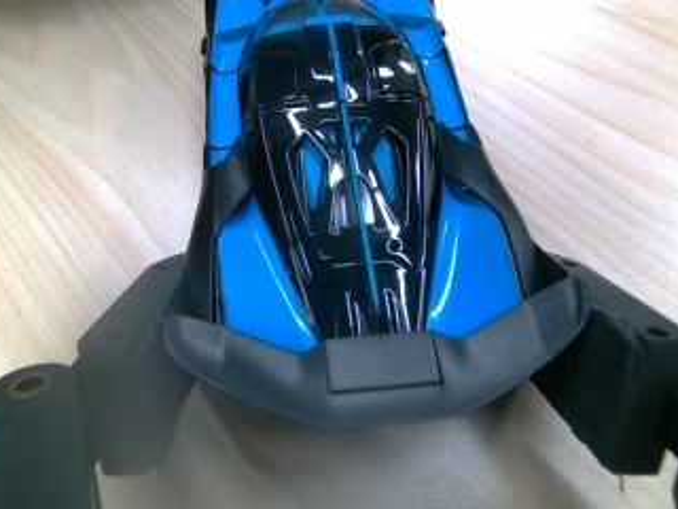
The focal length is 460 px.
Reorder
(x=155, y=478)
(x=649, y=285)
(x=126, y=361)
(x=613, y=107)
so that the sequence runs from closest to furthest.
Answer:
(x=126, y=361)
(x=155, y=478)
(x=649, y=285)
(x=613, y=107)

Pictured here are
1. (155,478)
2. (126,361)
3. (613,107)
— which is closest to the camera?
(126,361)

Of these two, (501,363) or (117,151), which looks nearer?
(501,363)

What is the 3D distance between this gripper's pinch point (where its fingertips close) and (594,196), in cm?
7.1

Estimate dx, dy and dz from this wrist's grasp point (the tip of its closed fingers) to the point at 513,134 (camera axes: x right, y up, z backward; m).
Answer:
(0.048, 0.042, -0.026)

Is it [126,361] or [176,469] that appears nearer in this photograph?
[126,361]

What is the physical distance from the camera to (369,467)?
0.304ft

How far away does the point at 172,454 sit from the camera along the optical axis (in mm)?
92

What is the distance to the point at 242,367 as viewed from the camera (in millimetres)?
61

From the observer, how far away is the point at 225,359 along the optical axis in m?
0.06

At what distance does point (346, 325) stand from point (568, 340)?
0.105 ft

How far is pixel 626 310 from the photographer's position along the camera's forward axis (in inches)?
2.74

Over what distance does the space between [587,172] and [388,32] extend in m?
0.07

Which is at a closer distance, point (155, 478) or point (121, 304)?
point (121, 304)

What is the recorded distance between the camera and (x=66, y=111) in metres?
0.14

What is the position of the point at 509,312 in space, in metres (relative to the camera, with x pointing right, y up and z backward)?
(0.025, -0.009, -0.069)

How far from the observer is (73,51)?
0.510ft

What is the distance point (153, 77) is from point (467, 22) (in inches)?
4.37

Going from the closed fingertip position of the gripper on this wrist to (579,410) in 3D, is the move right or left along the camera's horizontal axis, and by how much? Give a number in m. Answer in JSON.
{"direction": "right", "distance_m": 0.035}

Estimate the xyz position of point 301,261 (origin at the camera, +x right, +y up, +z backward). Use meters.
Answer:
(-0.006, -0.001, -0.073)

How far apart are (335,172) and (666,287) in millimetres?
91

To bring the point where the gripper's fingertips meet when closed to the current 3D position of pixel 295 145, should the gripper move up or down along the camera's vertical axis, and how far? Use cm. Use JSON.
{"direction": "up", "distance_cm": 2.5}

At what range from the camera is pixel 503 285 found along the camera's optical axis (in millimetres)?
73

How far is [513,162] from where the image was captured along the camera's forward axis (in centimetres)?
13.3

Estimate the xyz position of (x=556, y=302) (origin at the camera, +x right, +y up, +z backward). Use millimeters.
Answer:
(32, -7, -69)

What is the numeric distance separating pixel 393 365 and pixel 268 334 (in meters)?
0.02

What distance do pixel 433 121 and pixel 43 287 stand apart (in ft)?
0.33
